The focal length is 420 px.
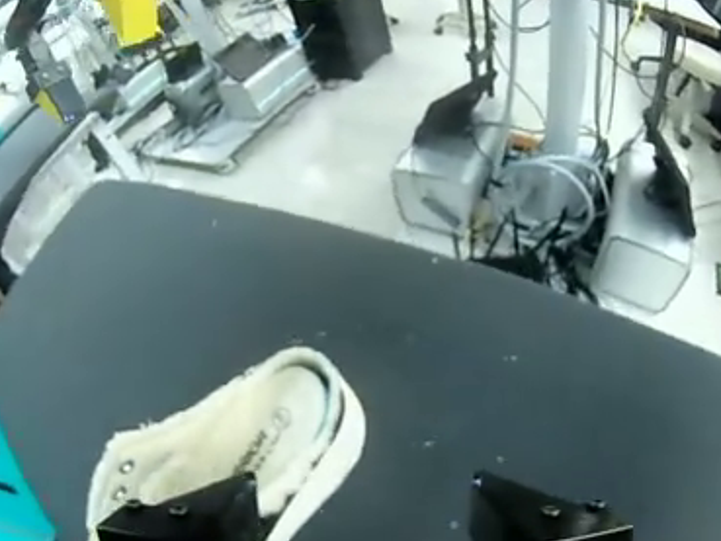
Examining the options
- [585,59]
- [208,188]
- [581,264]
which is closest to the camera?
[585,59]

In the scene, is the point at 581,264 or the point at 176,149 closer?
the point at 581,264

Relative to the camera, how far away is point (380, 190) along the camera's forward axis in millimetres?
1488

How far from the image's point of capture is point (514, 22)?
0.613 meters

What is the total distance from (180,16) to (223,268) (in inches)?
78.66

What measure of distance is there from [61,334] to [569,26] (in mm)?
996

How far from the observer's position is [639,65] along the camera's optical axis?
1.797 metres

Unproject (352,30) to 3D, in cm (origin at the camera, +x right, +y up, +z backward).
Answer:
(-4.2, 128.0, -192.1)

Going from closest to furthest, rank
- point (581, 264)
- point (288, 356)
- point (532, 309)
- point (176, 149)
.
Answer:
point (288, 356) < point (532, 309) < point (581, 264) < point (176, 149)

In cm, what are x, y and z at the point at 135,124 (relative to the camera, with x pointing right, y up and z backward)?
(-164.9, 115.1, -262.5)

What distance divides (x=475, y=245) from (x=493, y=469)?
93.1 centimetres

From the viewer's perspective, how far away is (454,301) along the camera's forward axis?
0.287 metres

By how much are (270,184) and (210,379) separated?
1472mm

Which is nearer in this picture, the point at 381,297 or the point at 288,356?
the point at 288,356

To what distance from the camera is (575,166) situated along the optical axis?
2.896 feet

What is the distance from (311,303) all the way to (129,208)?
1.109 feet

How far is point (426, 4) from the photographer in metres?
2.790

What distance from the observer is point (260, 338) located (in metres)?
0.305

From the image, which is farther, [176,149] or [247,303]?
[176,149]

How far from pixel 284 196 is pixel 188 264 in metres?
1.256

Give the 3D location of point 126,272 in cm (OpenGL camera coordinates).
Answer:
(-25.6, 0.6, -40.3)

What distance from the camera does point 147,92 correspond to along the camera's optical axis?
2.687m

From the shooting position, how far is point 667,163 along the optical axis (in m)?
0.715
